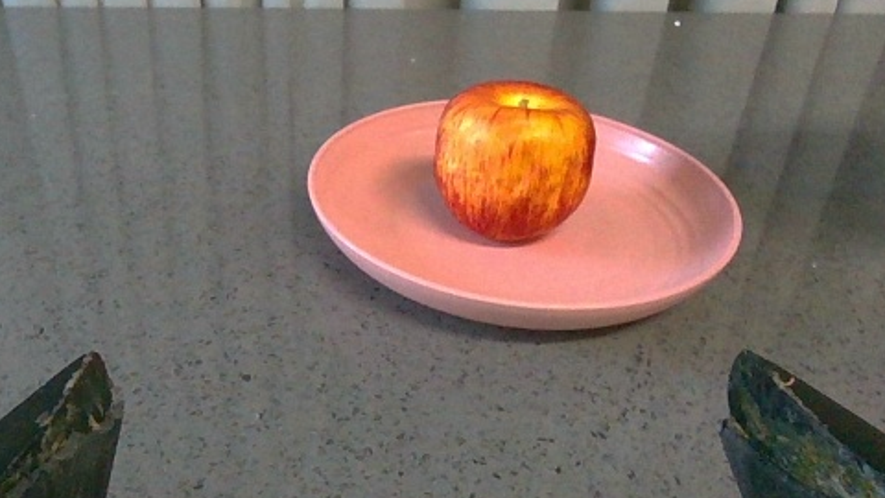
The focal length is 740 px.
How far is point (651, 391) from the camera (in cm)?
26.7
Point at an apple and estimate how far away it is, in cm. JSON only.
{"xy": [515, 141], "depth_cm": 30.2}
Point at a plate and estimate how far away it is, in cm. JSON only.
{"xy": [655, 229], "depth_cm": 34.6}
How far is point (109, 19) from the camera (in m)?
0.67
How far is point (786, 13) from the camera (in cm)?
72.6
